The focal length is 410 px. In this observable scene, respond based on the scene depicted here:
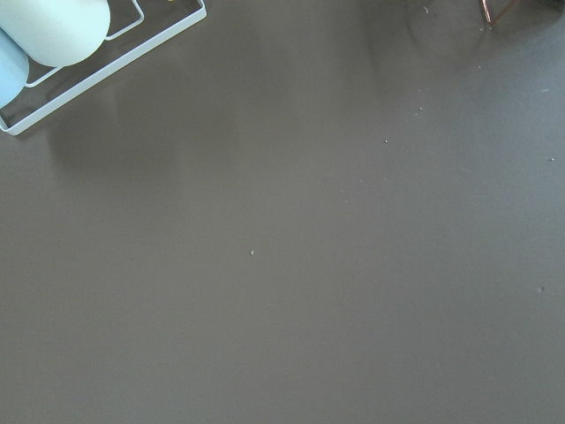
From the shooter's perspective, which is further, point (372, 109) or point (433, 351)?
point (372, 109)

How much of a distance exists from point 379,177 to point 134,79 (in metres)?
0.261

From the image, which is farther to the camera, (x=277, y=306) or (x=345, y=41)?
(x=345, y=41)

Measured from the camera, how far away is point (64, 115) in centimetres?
40.2

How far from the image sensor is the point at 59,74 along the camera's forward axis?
0.402 meters

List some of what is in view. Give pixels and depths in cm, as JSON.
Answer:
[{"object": "white rack", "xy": [108, 68], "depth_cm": 40.3}]

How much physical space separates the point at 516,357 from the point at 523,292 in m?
0.060

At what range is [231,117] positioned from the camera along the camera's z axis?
1.333 feet

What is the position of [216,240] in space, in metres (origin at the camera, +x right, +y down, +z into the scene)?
(-0.063, 0.025, 0.393)

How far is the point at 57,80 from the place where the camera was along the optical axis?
402 mm

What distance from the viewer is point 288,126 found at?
0.407 metres

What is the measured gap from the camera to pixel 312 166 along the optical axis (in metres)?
0.403

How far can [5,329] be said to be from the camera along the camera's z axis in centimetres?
37.8

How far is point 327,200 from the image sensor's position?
1.309 ft

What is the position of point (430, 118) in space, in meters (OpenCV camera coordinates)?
(0.147, -0.096, 0.410)

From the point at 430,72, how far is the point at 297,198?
0.614ft

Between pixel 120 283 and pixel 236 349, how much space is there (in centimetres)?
12.4
